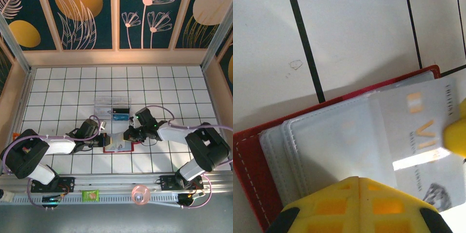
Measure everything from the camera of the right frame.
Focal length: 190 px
<question>Find the gripper displacement, left-right and up-down in the camera view, that aligns it with the red card holder seen at (243, 164). Measure in inches.</question>
<answer>Left: 1.7 inches and up: 0.9 inches.</answer>
<question>Should the jaws be shifted right to match up with the pale grey card seen at (418, 146)?</question>
<answer>Yes.</answer>
<question>Report the pale grey card seen at (418, 146)'s offset above or below the gripper's aim line in the gripper frame. Measure in inches.</question>
<answer>Up: 0.2 inches.</answer>
